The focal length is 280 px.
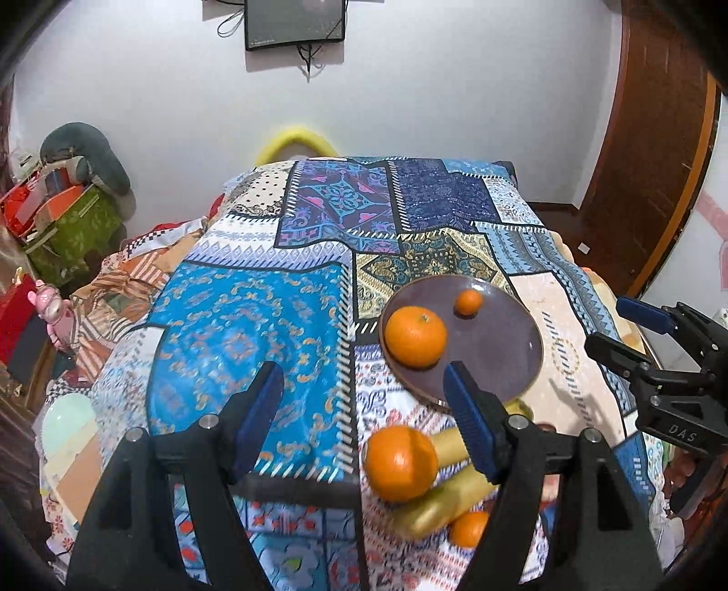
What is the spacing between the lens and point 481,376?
0.272m

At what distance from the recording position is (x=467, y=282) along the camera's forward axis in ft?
1.189

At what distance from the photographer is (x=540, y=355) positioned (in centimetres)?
26.7

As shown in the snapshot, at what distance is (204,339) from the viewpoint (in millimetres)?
259

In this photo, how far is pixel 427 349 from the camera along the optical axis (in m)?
0.257

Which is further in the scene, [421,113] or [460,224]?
[421,113]

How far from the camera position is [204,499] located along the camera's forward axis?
0.136 ft

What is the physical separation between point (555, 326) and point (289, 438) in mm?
360

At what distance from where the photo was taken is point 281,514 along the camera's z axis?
166 mm

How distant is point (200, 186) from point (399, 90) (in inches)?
41.10

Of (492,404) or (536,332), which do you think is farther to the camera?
(536,332)

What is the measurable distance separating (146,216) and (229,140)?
634 millimetres

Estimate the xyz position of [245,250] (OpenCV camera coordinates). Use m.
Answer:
(-0.175, -0.062, 0.380)

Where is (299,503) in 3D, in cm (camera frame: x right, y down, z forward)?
(-5.4, 17.2, 17.6)

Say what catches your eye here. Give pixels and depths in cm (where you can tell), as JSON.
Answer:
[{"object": "large orange mandarin", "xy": [416, 337], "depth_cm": 25.9}, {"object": "patchwork blue cloth", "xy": [245, 314], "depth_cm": 29.4}, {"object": "round purple-grey plate", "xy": [500, 354], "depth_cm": 29.1}, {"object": "small orange mandarin", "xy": [468, 302], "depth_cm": 31.3}, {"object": "smaller orange", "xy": [468, 528]}]

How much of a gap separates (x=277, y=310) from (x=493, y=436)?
27.8 cm

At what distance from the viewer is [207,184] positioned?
113.2 centimetres

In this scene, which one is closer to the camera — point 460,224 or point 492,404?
point 492,404
